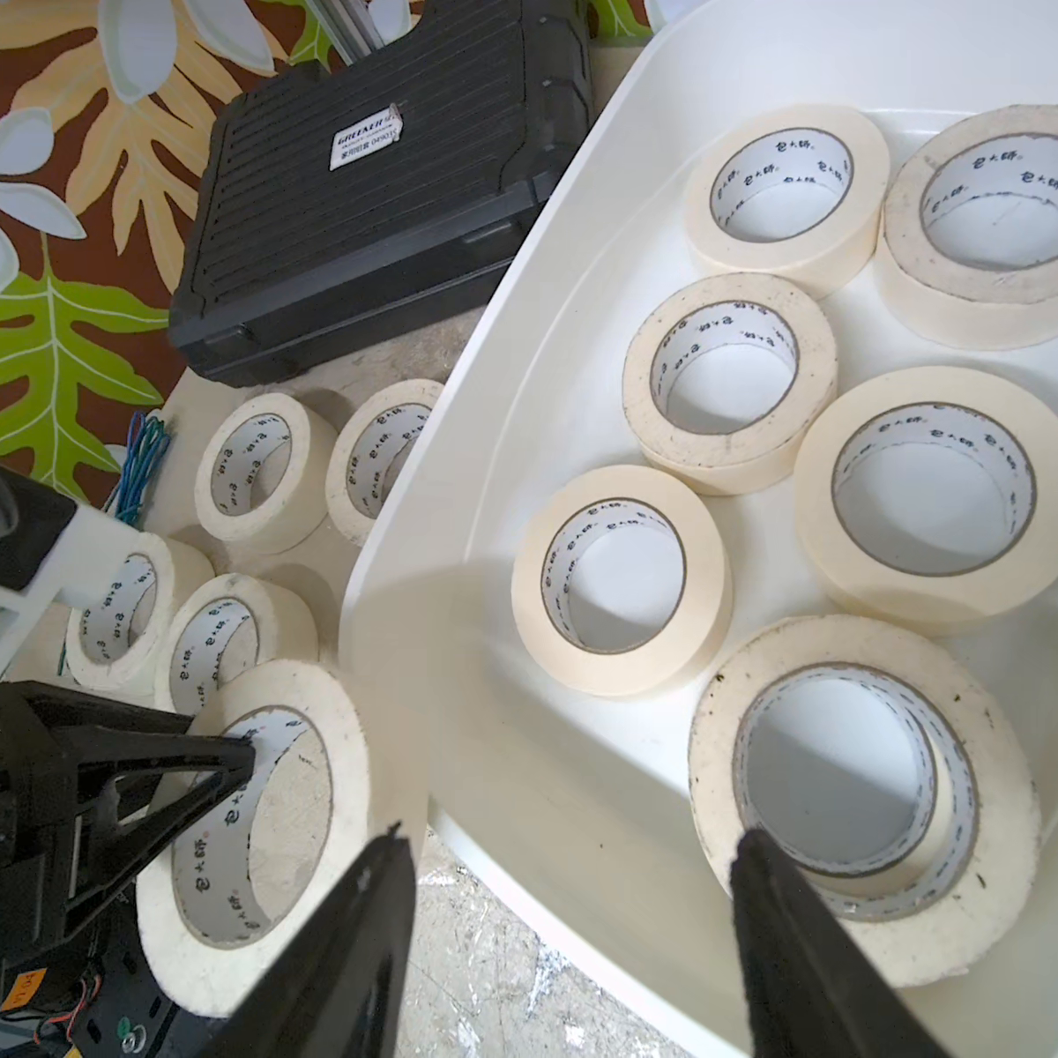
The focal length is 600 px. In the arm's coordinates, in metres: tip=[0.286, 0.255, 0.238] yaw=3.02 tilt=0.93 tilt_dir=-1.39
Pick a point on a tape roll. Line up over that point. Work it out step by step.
Tape roll: pixel (1023, 204)
Where the gripper would land: (712, 833)
Error right in the picture ~ 0.187 m
Error up in the picture ~ 0.298 m
Picture right, in the arm's axes = (cos(yaw), sin(yaw)) = (cos(3.02), sin(3.02)) = (-0.993, 0.121)
Picture up, in the arm's axes = (-sin(yaw), cos(yaw)) = (-0.121, -0.993)
Move = error right * picture right + error up * picture up = 0.187 * (-0.993, 0.121) + 0.298 * (-0.121, -0.993) = (-0.222, -0.273) m
Goal = tip + move = (0.286, 0.255) + (-0.222, -0.273) = (0.064, -0.018) m
Length of the move = sqrt((-0.222)**2 + (-0.273)**2) = 0.352 m
Lined up before the move (within 0.02 m)? 0.352 >= 0.02, so no
